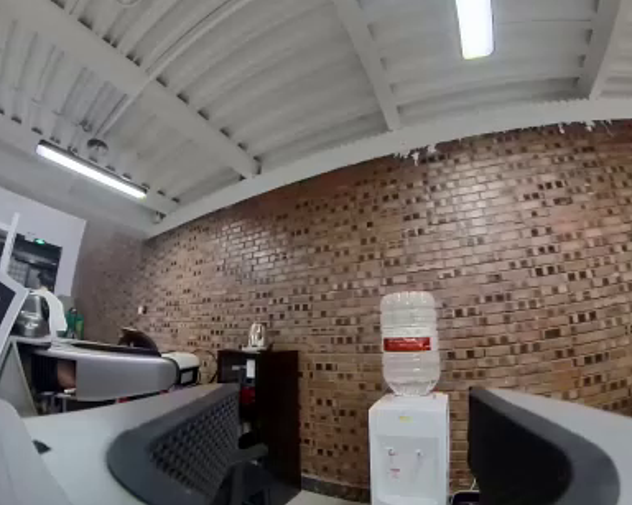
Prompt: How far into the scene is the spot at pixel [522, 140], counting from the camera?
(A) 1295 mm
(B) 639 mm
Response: A

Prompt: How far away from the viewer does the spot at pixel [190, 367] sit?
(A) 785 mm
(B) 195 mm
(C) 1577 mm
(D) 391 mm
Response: C

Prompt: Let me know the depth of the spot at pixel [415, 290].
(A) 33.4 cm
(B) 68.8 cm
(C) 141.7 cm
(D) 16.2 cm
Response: C

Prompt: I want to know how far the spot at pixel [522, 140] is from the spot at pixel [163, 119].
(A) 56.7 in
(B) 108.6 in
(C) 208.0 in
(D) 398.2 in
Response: B

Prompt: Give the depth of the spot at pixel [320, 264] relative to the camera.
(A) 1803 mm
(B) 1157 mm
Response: A

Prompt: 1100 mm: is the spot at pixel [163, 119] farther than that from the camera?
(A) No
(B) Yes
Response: B

